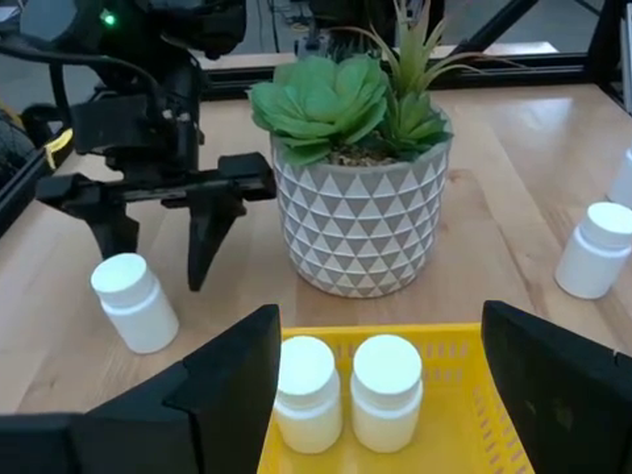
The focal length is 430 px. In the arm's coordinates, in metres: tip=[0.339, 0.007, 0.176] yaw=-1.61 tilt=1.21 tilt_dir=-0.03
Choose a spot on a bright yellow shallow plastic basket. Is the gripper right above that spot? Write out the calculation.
Bright yellow shallow plastic basket: at (465, 441)
Going straight down, the gripper lands: below the image
Gap right in the image ≈ 0.061 m
Gap up in the image ≈ 0.047 m
Image right, in the arm's axes = (cos(yaw), sin(yaw)) = (cos(-1.61), sin(-1.61)) = (-0.039, -0.999)
Image up, in the arm's axes = (-sin(yaw), cos(yaw)) = (0.999, -0.039)
Move = gap right × image right + gap up × image up = 0.061 × (-0.039, -0.999) + 0.047 × (0.999, -0.039) = (0.045, -0.063) m
New position = tip + move = (0.339, 0.007) + (0.045, -0.063) = (0.384, -0.056) m
Distance to move = √(0.045² + (-0.063)²) = 0.077 m
Lined up (within 0.02 m)? 0.077 ≥ 0.02, so no
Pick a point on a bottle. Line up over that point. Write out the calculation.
Bottle: at (597, 250)
Going straight down, the gripper lands: below the image
Gap right in the image ≈ 0.173 m
Gap up in the image ≈ 0.159 m
Image right, in the arm's axes = (cos(yaw), sin(yaw)) = (cos(-1.61), sin(-1.61)) = (-0.039, -0.999)
Image up, in the arm's axes = (-sin(yaw), cos(yaw)) = (0.999, -0.039)
Move = gap right × image right + gap up × image up = 0.173 × (-0.039, -0.999) + 0.159 × (0.999, -0.039) = (0.152, -0.179) m
New position = tip + move = (0.339, 0.007) + (0.152, -0.179) = (0.491, -0.172) m
Distance to move = √(0.152² + (-0.179)²) = 0.235 m
Lined up before moving (within 0.02 m)? 0.235 ≥ 0.02, so no
